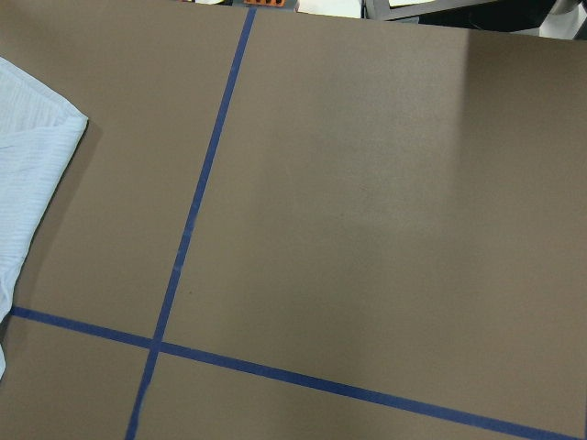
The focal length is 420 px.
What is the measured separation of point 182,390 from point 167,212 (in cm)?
18.2

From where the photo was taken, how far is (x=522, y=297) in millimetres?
395

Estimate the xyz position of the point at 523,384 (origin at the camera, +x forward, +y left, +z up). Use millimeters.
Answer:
(376, -203, -148)

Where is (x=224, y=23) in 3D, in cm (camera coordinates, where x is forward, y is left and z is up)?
(51.1, 8.5, 23.5)

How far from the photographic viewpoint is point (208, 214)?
450 millimetres

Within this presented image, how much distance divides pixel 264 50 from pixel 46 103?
0.27m

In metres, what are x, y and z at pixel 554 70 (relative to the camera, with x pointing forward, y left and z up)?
(0.448, -0.275, 0.158)

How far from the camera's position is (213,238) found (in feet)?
1.45

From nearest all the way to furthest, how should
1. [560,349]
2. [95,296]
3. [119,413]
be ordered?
[560,349] < [119,413] < [95,296]

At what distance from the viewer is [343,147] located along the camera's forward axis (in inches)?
17.83

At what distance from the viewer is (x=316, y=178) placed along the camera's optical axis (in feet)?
1.47

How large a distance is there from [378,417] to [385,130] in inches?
11.15

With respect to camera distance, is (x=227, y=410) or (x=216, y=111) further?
(x=216, y=111)

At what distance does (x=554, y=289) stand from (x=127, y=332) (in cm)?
41.5

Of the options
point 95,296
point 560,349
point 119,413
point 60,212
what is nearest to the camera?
point 560,349

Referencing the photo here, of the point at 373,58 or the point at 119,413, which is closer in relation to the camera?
the point at 119,413

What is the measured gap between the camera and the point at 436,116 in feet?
1.48

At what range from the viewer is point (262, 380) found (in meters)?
0.40

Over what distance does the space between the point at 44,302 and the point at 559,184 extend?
0.54 meters

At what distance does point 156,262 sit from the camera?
443mm

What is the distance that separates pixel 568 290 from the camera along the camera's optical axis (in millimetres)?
392

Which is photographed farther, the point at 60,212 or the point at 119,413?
the point at 60,212

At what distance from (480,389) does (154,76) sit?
0.48 metres
